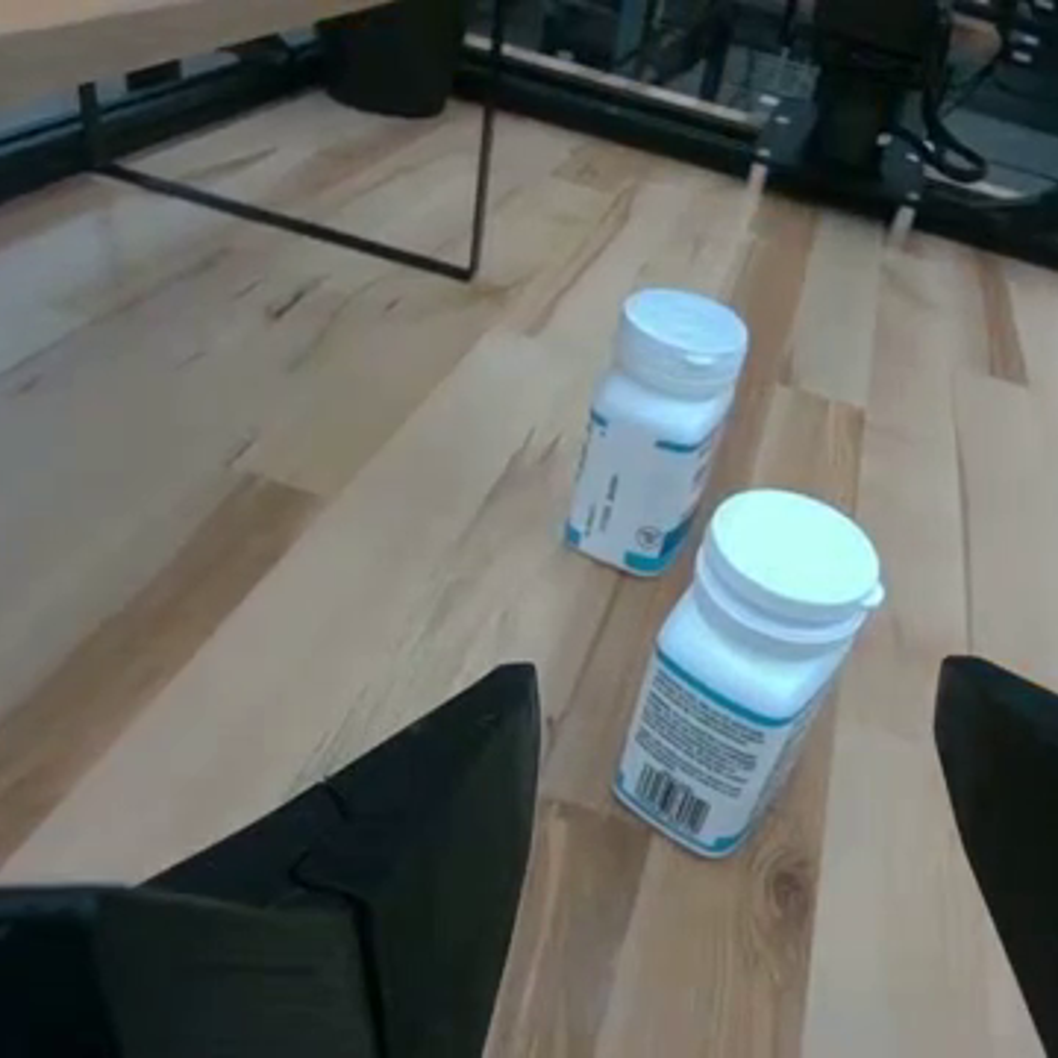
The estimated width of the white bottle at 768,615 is 38 millimetres.
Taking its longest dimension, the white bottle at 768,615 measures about 91 millimetres.
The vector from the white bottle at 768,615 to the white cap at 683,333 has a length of 111 millimetres.
